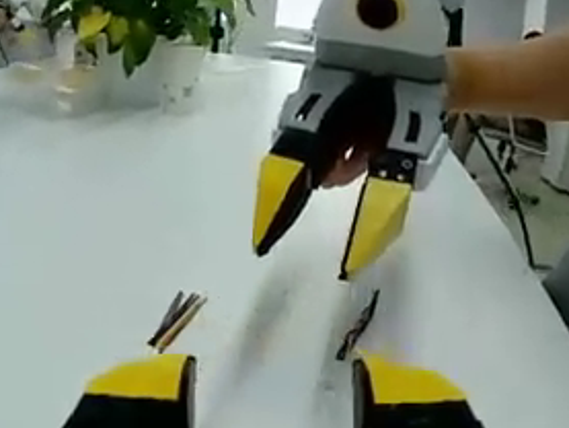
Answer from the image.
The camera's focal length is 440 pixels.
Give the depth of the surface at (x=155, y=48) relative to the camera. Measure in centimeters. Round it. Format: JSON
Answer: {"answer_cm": 63}
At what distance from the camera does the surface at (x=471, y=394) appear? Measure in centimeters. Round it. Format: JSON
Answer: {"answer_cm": 20}
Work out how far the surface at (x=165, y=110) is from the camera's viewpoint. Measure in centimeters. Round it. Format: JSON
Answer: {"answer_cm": 68}
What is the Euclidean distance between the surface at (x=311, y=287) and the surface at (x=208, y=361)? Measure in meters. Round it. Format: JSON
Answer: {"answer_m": 0.10}
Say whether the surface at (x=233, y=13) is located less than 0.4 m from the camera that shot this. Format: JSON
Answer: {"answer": false}
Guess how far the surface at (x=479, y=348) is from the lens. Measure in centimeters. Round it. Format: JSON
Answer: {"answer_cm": 24}
